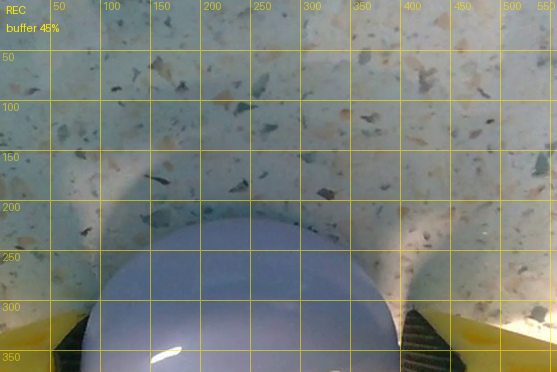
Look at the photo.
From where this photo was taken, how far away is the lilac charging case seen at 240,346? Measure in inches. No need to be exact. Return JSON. {"value_in": 3}
